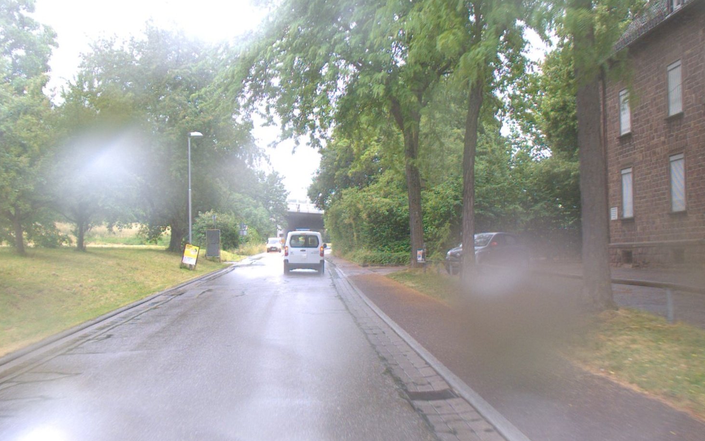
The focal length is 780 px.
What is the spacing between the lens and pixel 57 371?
356 inches

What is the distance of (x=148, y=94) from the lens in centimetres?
4198

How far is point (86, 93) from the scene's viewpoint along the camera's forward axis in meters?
31.4

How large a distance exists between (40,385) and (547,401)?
526 cm

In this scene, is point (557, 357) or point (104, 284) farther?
point (104, 284)

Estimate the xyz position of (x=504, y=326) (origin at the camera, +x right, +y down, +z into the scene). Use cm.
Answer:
(241, 160, 1240)

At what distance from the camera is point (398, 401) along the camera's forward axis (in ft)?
24.1

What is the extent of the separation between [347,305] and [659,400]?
33.5 feet

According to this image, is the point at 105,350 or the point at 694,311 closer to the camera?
the point at 105,350

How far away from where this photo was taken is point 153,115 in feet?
133

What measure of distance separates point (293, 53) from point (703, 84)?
49.7ft

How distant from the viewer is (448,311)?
15.2 meters

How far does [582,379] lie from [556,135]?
117ft

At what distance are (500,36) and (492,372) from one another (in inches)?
141

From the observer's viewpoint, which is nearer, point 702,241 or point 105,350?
point 105,350

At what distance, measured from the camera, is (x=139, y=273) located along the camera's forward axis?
89.3 feet

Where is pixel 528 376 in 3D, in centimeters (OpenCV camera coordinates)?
(185, 156, 822)

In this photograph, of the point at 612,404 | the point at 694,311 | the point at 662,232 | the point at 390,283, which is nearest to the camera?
the point at 612,404

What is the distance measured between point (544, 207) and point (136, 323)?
3041cm

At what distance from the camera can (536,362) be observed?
9152 mm

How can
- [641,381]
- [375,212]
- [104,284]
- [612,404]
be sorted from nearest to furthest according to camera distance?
[612,404] → [641,381] → [104,284] → [375,212]

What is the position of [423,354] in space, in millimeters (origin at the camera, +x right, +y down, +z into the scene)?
(907, 1644, 10054)

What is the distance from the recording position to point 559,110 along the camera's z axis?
41481 mm
